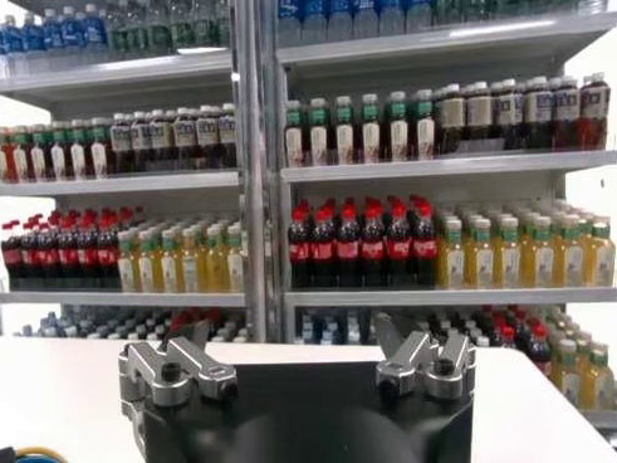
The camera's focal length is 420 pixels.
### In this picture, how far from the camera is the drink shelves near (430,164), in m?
1.12 m, roughly.

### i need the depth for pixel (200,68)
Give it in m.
Around 1.19 m.

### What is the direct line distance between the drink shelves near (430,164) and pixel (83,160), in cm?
I'd say 105 cm.

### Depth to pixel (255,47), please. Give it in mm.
1058 mm.

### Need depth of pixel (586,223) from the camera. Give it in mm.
Its depth is about 1117 mm.

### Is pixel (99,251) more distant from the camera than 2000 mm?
No.

